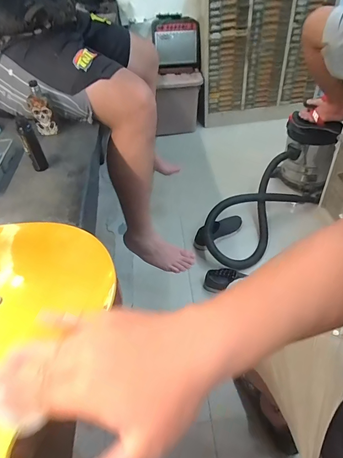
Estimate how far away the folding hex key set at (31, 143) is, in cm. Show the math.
Opposite edges: (18, 115), (42, 171)
Real size ≈ 11.7 cm
Size in pixels = sqrt((42 - 18)^2 + (171 - 115)^2) = 61 px
Focal length ≈ 310 px
Distance = focal length * real size / size in pixels = 310 * 11.7 / 61 = 59.5 cm
